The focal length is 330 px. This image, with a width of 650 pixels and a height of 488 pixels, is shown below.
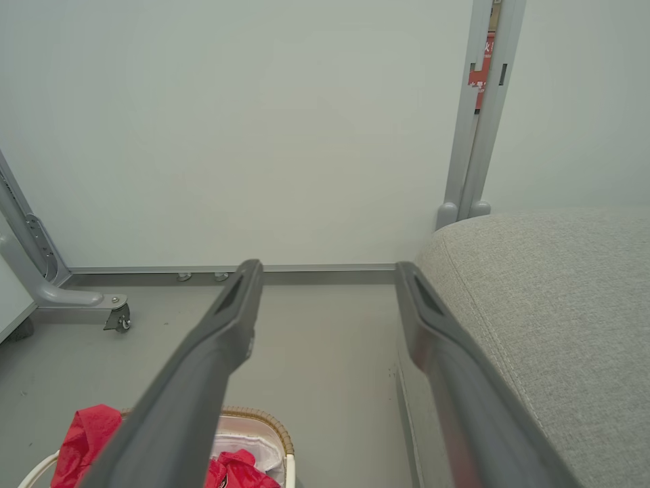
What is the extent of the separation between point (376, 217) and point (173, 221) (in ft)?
1.59

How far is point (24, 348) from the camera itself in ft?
2.47

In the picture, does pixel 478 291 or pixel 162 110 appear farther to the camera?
pixel 162 110

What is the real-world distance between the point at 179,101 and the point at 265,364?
0.56 meters

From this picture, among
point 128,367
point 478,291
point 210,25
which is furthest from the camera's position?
point 128,367

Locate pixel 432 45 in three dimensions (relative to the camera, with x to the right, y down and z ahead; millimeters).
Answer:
(186, -343, 600)

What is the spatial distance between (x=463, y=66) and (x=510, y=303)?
1.598 feet

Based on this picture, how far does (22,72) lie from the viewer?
0.64m

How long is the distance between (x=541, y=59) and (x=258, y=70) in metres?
0.50

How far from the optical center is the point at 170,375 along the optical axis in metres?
0.07

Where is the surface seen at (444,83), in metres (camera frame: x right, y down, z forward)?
(0.218, -0.291, 0.629)

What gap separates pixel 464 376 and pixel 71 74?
2.811 feet

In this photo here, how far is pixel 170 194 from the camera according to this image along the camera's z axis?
76.4 centimetres

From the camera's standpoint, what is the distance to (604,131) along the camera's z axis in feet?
2.12

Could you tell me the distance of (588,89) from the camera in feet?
2.02

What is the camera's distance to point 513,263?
13.66 inches

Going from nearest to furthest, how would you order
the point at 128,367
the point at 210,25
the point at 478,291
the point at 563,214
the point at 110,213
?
1. the point at 478,291
2. the point at 563,214
3. the point at 210,25
4. the point at 128,367
5. the point at 110,213

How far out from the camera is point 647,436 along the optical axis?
7.31 inches

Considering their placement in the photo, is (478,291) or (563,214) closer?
(478,291)

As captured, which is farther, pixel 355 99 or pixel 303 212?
pixel 303 212

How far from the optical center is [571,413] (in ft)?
0.70

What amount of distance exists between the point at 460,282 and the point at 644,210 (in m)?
0.27

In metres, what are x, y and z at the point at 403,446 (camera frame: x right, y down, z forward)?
(0.133, 0.341, 0.530)
